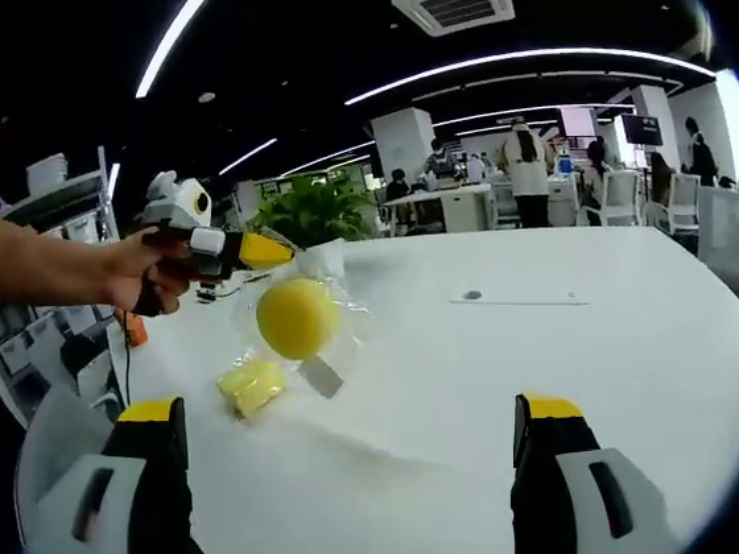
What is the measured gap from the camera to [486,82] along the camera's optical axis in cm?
376.0

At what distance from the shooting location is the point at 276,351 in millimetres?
249

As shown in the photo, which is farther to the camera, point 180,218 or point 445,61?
point 445,61

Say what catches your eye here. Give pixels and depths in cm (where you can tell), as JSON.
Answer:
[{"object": "white table", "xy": [586, 362]}, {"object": "yellow silicone block", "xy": [252, 385], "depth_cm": 34.6}, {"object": "flat socket plate", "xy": [508, 297], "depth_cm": 50.3}, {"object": "potted plant", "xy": [323, 209], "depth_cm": 74.1}, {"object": "yellow ball-shaped silicone sample", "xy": [298, 315], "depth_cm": 23.9}, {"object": "clear plastic bag", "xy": [323, 362]}]

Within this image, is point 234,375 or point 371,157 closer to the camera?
point 234,375

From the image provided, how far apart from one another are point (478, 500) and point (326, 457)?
168 millimetres

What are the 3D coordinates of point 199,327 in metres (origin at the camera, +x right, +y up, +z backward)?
(-0.506, -0.154, -0.713)

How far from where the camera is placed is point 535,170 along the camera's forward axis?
206.9 cm

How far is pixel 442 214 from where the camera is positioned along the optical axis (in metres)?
3.50

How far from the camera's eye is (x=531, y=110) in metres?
4.73

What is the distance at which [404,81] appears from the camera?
3276 millimetres

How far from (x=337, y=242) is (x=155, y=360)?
621 millimetres

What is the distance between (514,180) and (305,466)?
2708 millimetres

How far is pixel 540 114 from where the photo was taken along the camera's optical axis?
15.700 ft

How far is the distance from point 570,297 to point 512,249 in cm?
34.8

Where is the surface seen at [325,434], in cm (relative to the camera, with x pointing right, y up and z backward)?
(-5.0, -18.9, -29.2)

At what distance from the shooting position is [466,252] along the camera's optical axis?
83.1cm

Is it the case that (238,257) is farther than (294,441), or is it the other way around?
(294,441)
